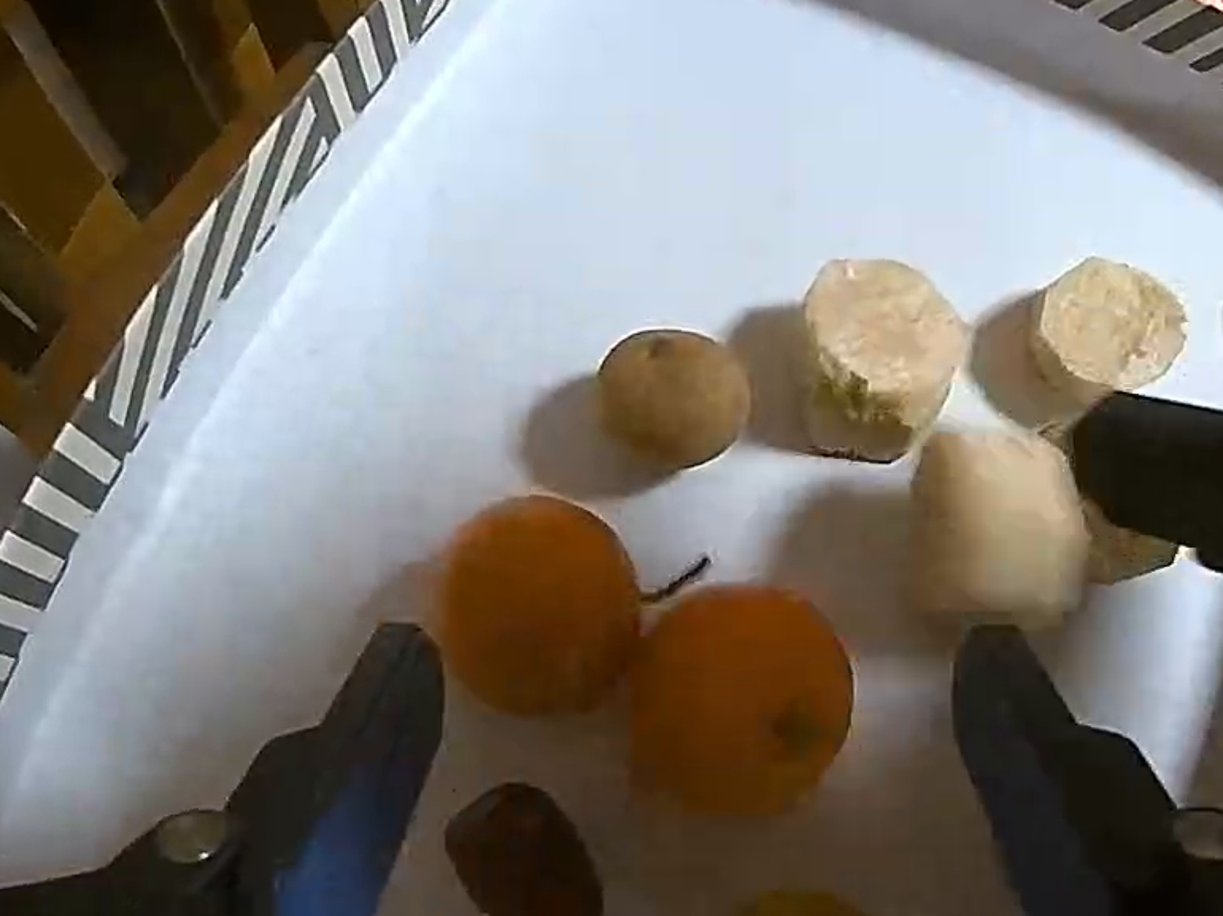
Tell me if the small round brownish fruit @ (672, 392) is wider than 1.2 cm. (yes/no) yes
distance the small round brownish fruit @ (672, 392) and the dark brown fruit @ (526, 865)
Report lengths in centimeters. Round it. 8
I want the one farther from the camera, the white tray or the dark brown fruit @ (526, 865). white tray
